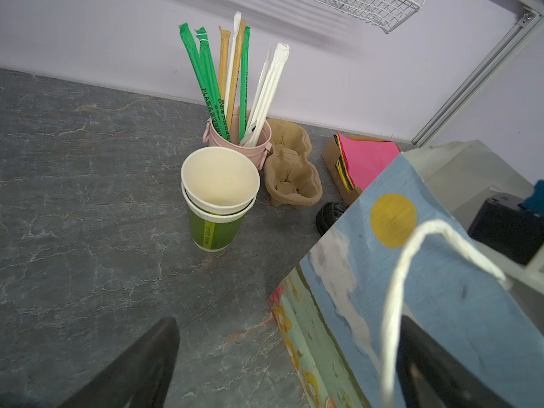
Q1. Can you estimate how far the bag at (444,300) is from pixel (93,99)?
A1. Just about 59.0 centimeters.

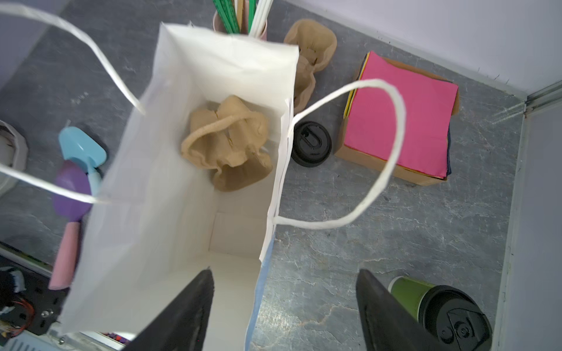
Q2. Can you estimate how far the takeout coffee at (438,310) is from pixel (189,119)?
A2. Just about 39.4 centimeters.

